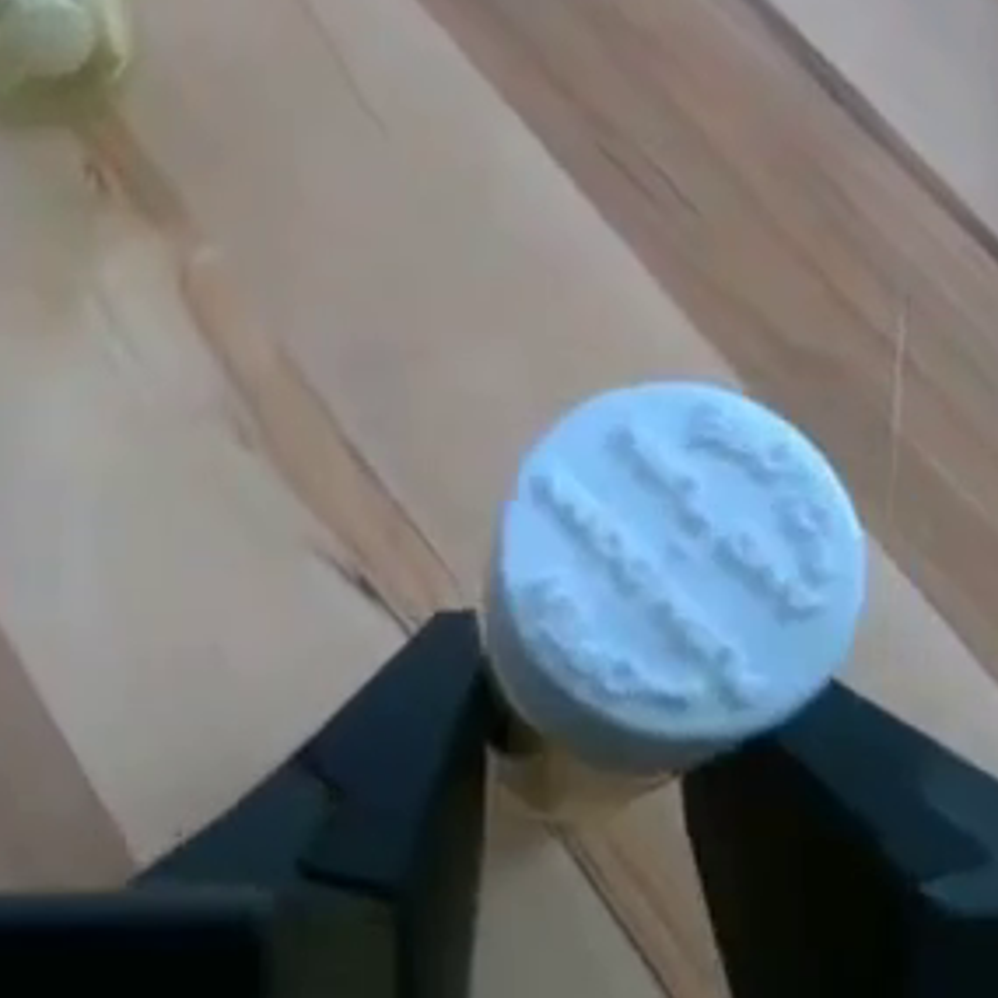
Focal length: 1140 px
| the pale blue-white ribbed cap est. width | 23 millimetres |
| depth of the pale blue-white ribbed cap | 69 millimetres |
